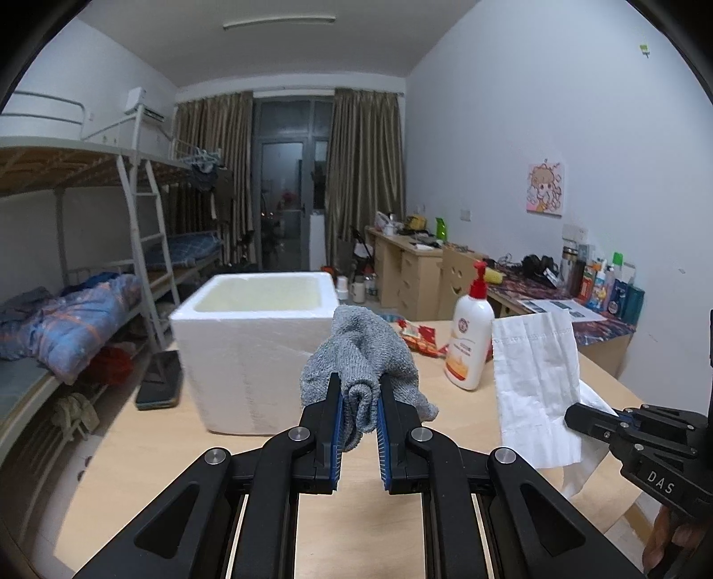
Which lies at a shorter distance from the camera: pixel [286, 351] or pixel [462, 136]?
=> pixel [286, 351]
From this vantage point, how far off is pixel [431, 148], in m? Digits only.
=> 2.55
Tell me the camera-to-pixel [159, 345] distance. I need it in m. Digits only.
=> 1.70
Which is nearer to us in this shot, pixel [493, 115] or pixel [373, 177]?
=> pixel [493, 115]
